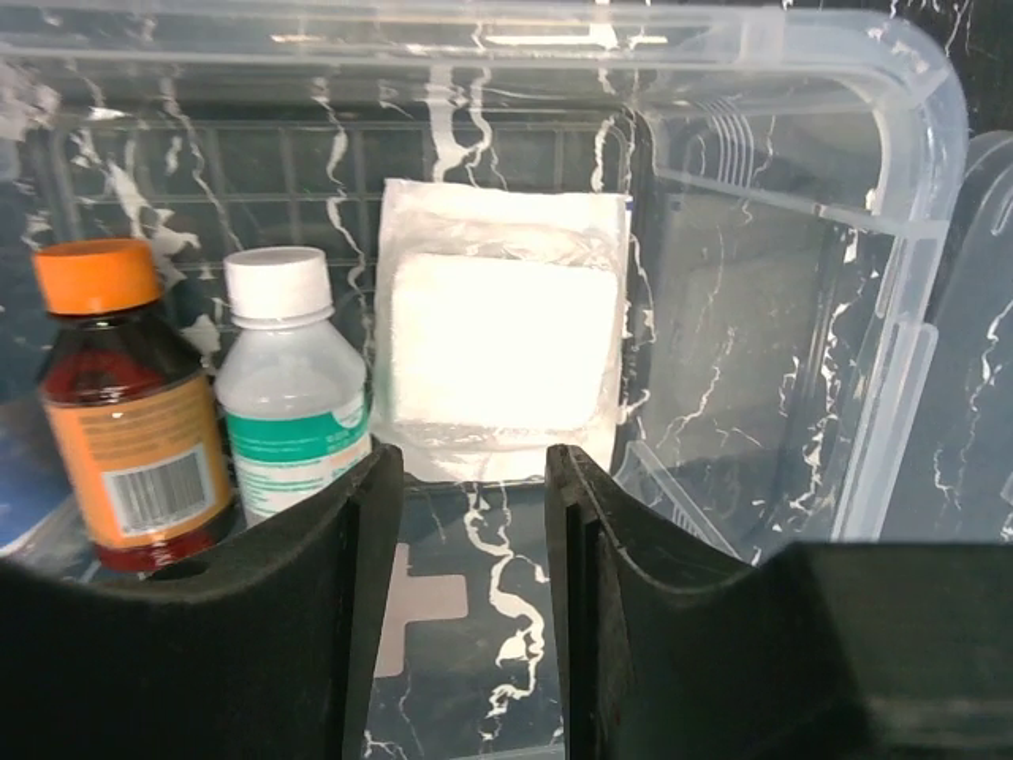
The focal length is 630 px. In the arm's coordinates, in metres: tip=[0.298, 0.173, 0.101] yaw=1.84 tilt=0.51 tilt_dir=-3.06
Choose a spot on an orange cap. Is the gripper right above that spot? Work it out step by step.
Orange cap: at (89, 276)
Where the gripper would land: (458, 367)
Offset right in the picture ≈ -0.100 m
Offset up in the picture ≈ 0.035 m
Picture right, in the arm's axes = (cos(yaw), sin(yaw)) = (cos(1.84), sin(1.84)) = (-0.266, 0.964)
Picture up, in the arm's axes = (-sin(yaw), cos(yaw)) = (-0.964, -0.266)
Move = offset right × picture right + offset up × picture up = -0.100 × (-0.266, 0.964) + 0.035 × (-0.964, -0.266) = (-0.007, -0.106) m
Target = tip + move = (0.298, 0.173) + (-0.007, -0.106) = (0.291, 0.067) m
Distance to move = √((-0.007)² + (-0.106)²) = 0.106 m
Lined up (within 0.02 m)? 0.106 ≥ 0.02, so no
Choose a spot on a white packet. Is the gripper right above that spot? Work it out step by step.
White packet: at (500, 285)
Where the gripper would land: (458, 367)
Offset right in the picture ≈ 0.015 m
Offset up in the picture ≈ 0.026 m
Picture right, in the arm's axes = (cos(yaw), sin(yaw)) = (cos(1.84), sin(1.84)) = (-0.266, 0.964)
Picture up, in the arm's axes = (-sin(yaw), cos(yaw)) = (-0.964, -0.266)
Move = offset right × picture right + offset up × picture up = 0.015 × (-0.266, 0.964) + 0.026 × (-0.964, -0.266) = (-0.029, 0.008) m
Target = tip + move = (0.298, 0.173) + (-0.029, 0.008) = (0.269, 0.181) m
Distance to move = √((-0.029)² + 0.008²) = 0.030 m
Lined up (within 0.02 m)? 0.030 ≥ 0.02, so no
